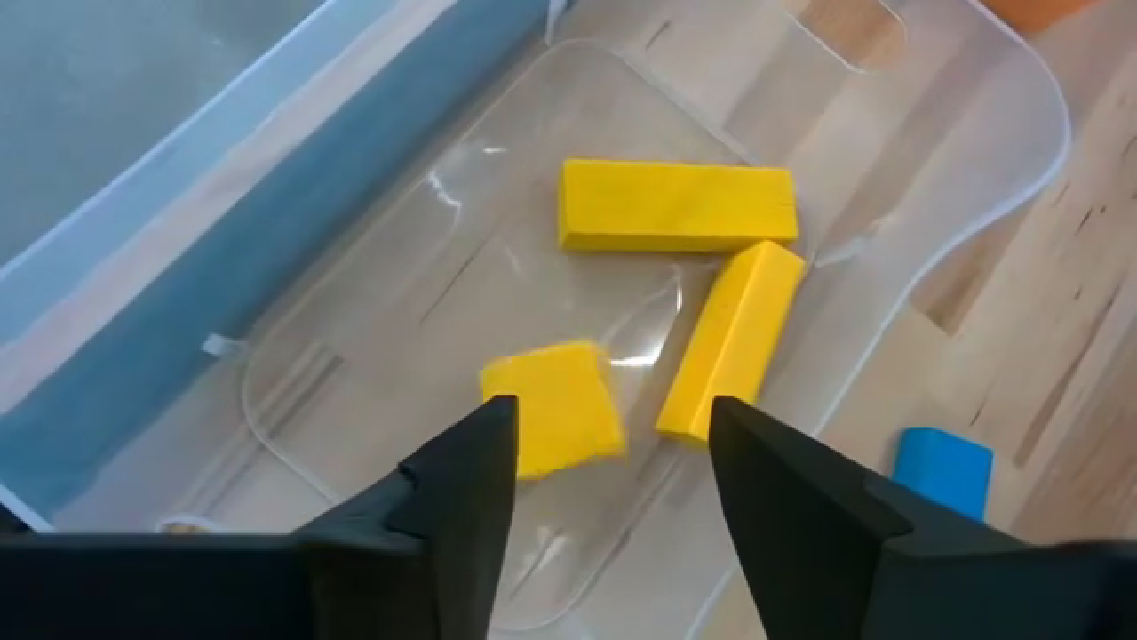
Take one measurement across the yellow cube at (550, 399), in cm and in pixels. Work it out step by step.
Actual span ≈ 3.1 cm
Edges: (539, 349), (567, 468)
Span in pixels = sqrt((567 - 539)^2 + (468 - 349)^2) = 122 px
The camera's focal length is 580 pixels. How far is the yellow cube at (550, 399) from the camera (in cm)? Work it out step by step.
Distance = focal length * actual span / span in pixels = 580 * 3.1 / 122 = 14.7 cm
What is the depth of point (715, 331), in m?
0.167
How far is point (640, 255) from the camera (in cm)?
19.3
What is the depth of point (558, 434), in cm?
14.5
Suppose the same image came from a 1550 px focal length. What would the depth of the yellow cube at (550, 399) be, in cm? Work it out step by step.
Distance = focal length * actual span / span in pixels = 1550 * 3.1 / 122 = 39.4 cm
